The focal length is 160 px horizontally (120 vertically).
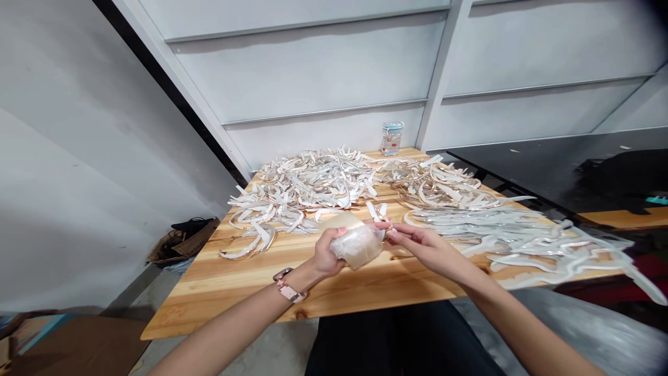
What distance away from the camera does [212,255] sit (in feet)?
1.21

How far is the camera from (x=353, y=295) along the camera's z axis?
26.7 cm

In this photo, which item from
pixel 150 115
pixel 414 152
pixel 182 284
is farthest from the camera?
pixel 150 115

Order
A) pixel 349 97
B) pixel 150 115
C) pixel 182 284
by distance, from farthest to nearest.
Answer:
1. pixel 150 115
2. pixel 349 97
3. pixel 182 284

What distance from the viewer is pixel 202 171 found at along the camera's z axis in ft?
3.80

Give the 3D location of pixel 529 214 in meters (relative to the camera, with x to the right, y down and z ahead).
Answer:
(0.435, 0.077, 0.368)

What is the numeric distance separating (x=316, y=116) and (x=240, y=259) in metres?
0.75

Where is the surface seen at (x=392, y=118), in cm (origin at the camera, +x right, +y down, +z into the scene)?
(26.1, -43.1, 75.4)

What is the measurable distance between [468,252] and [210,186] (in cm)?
147.2

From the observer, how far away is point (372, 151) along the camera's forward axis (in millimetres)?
828

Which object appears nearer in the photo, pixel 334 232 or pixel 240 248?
pixel 334 232

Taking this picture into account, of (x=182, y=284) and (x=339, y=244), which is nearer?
(x=339, y=244)

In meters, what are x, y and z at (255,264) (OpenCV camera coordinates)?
(-0.162, 0.207, 0.336)

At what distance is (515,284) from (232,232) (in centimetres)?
57.4

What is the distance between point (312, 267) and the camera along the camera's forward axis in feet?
0.80

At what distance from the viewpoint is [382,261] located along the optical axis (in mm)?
310

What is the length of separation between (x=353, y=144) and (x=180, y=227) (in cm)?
142.6

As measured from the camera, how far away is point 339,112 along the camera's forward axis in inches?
28.93

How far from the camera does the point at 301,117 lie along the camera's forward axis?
73.3 cm

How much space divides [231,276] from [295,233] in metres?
0.15

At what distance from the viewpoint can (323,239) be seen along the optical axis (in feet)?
0.74

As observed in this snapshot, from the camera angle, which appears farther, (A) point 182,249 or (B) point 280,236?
(A) point 182,249

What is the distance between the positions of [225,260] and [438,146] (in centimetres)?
101.1
